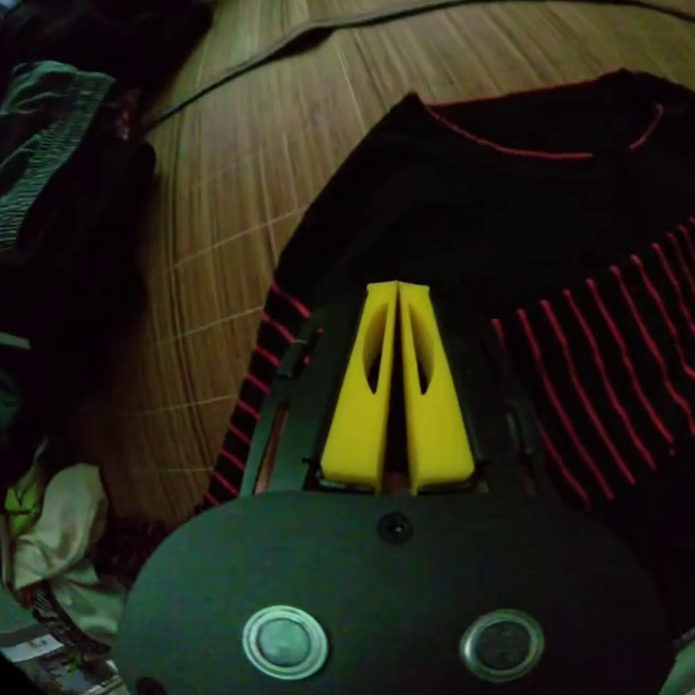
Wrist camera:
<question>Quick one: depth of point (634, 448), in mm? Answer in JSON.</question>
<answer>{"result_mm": 155}</answer>
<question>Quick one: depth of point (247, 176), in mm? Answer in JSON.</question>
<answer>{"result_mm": 253}</answer>
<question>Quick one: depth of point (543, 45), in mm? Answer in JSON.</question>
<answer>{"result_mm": 158}</answer>
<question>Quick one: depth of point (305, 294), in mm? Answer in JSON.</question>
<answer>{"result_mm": 225}</answer>
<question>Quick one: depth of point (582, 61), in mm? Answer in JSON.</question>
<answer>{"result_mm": 146}</answer>
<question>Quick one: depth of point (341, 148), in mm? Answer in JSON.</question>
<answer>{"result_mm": 225}</answer>
